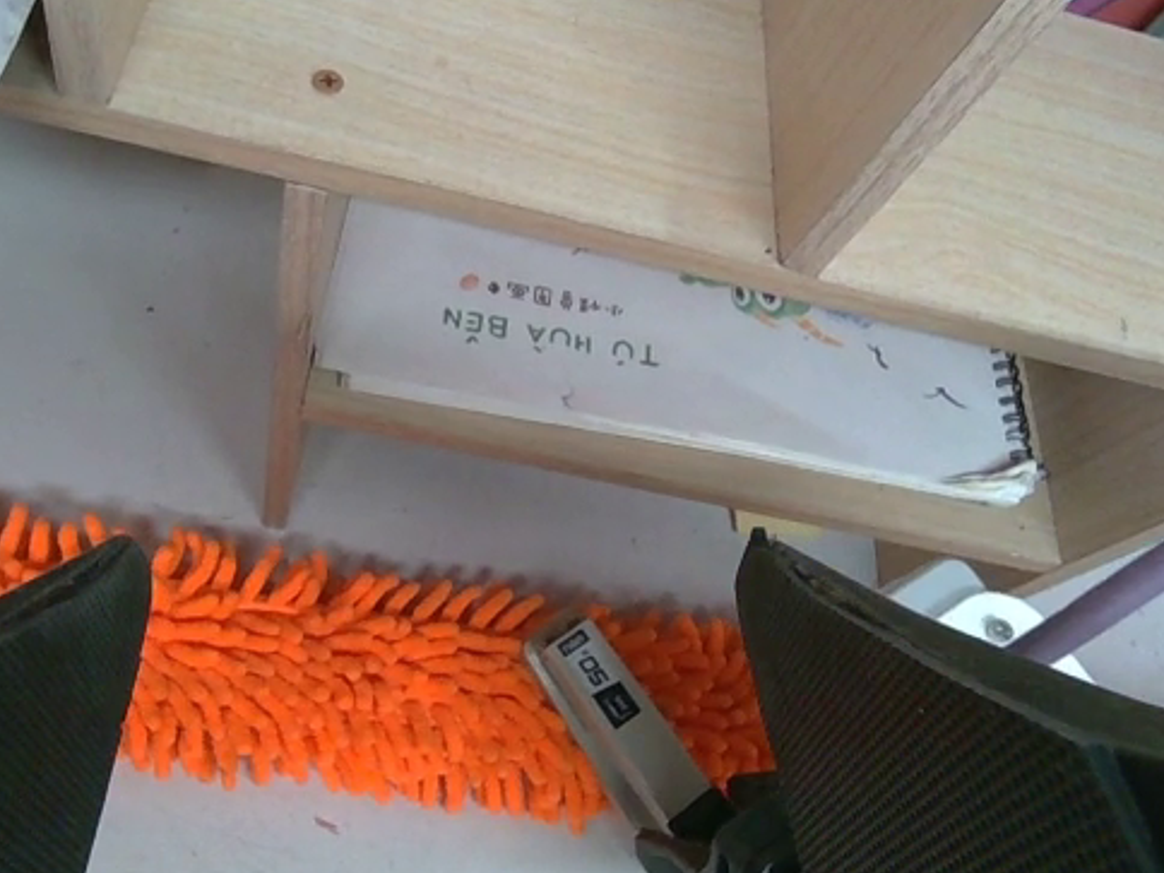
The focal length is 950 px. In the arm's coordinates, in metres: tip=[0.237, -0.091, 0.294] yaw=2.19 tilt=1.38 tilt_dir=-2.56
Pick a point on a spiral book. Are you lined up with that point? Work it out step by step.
Spiral book: at (669, 349)
Spot straight below the gripper: (306, 805)
Offset right in the picture ≈ 0.118 m
Offset up in the picture ≈ 0.150 m
Picture right, in the arm's axes = (cos(yaw), sin(yaw)) = (cos(2.19), sin(2.19)) = (-0.580, 0.814)
Picture up, in the arm's axes = (-sin(yaw), cos(yaw)) = (-0.814, -0.580)
Move = offset right × picture right + offset up × picture up = 0.118 × (-0.580, 0.814) + 0.150 × (-0.814, -0.580) = (-0.191, 0.009) m
New position = tip + move = (0.237, -0.091) + (-0.191, 0.009) = (0.046, -0.082) m
Distance to move = √((-0.191)² + 0.009²) = 0.191 m
Lined up (within 0.02 m)? 0.191 ≥ 0.02, so no
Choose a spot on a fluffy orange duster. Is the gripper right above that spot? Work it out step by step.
Fluffy orange duster: at (284, 650)
Spot straight below the gripper: (306, 805)
Offset right in the picture ≈ -0.015 m
Offset up in the picture ≈ 0.056 m
Picture right, in the arm's axes = (cos(yaw), sin(yaw)) = (cos(2.19), sin(2.19)) = (-0.580, 0.814)
Picture up, in the arm's axes = (-sin(yaw), cos(yaw)) = (-0.814, -0.580)
Move = offset right × picture right + offset up × picture up = -0.015 × (-0.580, 0.814) + 0.056 × (-0.814, -0.580) = (-0.037, -0.045) m
New position = tip + move = (0.237, -0.091) + (-0.037, -0.045) = (0.200, -0.136) m
Distance to move = √((-0.037)² + (-0.045)²) = 0.058 m
Lined up (within 0.02 m)? 0.058 ≥ 0.02, so no
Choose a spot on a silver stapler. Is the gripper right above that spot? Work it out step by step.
Silver stapler: at (609, 710)
Spot straight below the gripper: (306, 805)
Offset right in the picture ≈ 0.112 m
Offset up in the picture ≈ 0.030 m
Picture right, in the arm's axes = (cos(yaw), sin(yaw)) = (cos(2.19), sin(2.19)) = (-0.580, 0.814)
Picture up, in the arm's axes = (-sin(yaw), cos(yaw)) = (-0.814, -0.580)
Move = offset right × picture right + offset up × picture up = 0.112 × (-0.580, 0.814) + 0.030 × (-0.814, -0.580) = (-0.089, 0.074) m
New position = tip + move = (0.237, -0.091) + (-0.089, 0.074) = (0.148, -0.017) m
Distance to move = √((-0.089)² + 0.074²) = 0.116 m
Lined up (within 0.02 m)? 0.116 ≥ 0.02, so no
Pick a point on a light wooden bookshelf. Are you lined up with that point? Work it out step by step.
Light wooden bookshelf: at (477, 37)
Spot straight below the gripper: (306, 805)
Offset right in the picture ≈ 0.016 m
Offset up in the picture ≈ 0.169 m
Picture right, in the arm's axes = (cos(yaw), sin(yaw)) = (cos(2.19), sin(2.19)) = (-0.580, 0.814)
Picture up, in the arm's axes = (-sin(yaw), cos(yaw)) = (-0.814, -0.580)
Move = offset right × picture right + offset up × picture up = 0.016 × (-0.580, 0.814) + 0.169 × (-0.814, -0.580) = (-0.147, -0.085) m
New position = tip + move = (0.237, -0.091) + (-0.147, -0.085) = (0.090, -0.176) m
Distance to move = √((-0.147)² + (-0.085)²) = 0.170 m
Lined up (within 0.02 m)? 0.170 ≥ 0.02, so no
